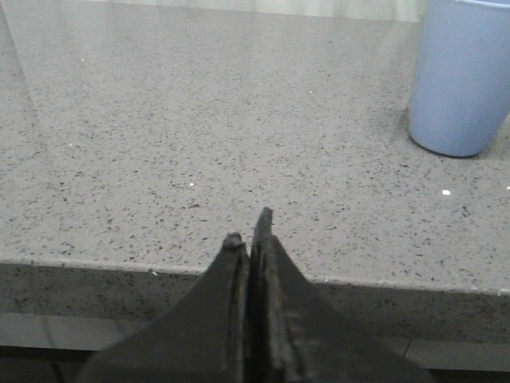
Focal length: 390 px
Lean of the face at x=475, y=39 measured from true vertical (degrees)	8
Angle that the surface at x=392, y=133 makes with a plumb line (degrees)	90
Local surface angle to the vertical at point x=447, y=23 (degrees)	5
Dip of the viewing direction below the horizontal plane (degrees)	35
